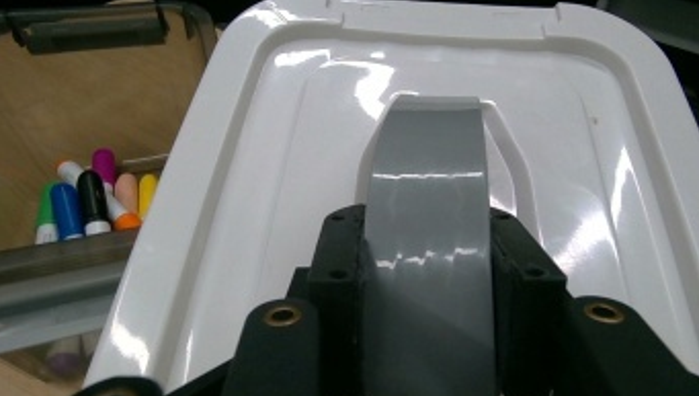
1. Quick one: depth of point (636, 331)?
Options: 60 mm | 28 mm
60 mm
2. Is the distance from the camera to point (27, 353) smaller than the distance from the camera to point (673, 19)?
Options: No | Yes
Yes
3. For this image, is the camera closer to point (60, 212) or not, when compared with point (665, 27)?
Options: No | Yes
Yes
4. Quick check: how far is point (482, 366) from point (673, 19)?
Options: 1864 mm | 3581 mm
1864 mm
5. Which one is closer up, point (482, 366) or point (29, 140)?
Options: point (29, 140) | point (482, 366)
point (482, 366)
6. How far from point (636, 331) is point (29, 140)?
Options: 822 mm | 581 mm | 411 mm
411 mm
